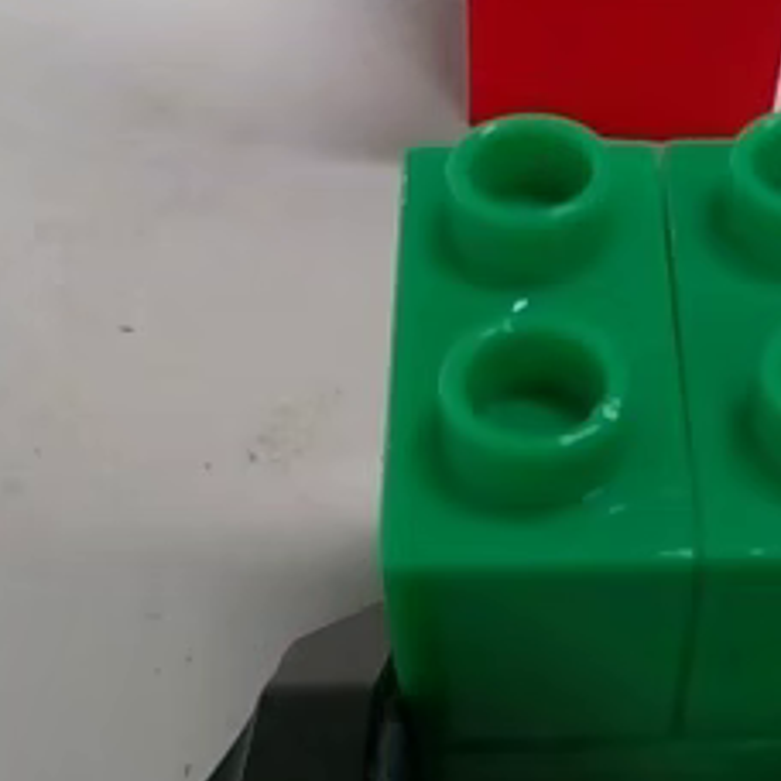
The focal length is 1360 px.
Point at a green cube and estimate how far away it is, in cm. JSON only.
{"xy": [539, 498], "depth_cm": 7.2}
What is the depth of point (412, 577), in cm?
7.2
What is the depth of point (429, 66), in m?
0.157
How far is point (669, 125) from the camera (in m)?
0.137
